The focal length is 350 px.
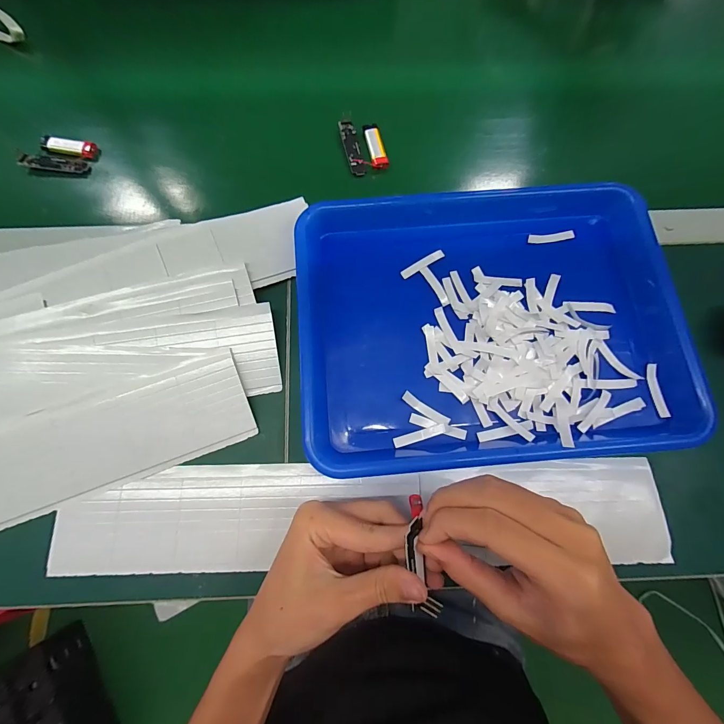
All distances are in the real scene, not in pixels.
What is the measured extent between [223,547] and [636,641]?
0.912ft

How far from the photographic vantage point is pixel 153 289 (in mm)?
313

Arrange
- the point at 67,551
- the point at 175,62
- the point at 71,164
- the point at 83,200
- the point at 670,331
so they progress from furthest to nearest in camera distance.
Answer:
the point at 83,200 → the point at 175,62 → the point at 71,164 → the point at 670,331 → the point at 67,551

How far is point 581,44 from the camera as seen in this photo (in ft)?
2.030

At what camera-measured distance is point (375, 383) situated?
1.038ft

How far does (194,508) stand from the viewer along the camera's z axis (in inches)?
11.33

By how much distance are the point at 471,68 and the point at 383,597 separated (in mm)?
787

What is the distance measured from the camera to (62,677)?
0.840 metres

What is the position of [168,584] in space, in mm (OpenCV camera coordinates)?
(-152, 175, 278)

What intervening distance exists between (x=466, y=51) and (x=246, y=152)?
450 millimetres

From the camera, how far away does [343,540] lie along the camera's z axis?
225mm

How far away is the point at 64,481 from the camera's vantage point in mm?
283

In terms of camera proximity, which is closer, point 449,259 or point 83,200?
point 449,259

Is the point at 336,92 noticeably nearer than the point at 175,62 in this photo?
No

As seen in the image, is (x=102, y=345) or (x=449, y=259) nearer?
(x=102, y=345)

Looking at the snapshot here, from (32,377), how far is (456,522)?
0.341 m

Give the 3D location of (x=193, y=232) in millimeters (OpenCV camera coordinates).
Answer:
(-157, -120, 329)

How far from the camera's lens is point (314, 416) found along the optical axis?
28.7 centimetres

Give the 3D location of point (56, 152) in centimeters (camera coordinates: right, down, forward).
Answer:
(-33.6, -23.0, 38.6)

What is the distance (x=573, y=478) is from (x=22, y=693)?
49.58 inches

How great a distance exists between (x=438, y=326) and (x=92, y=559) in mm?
342

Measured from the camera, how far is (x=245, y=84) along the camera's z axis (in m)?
0.650

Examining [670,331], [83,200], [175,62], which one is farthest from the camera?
[83,200]
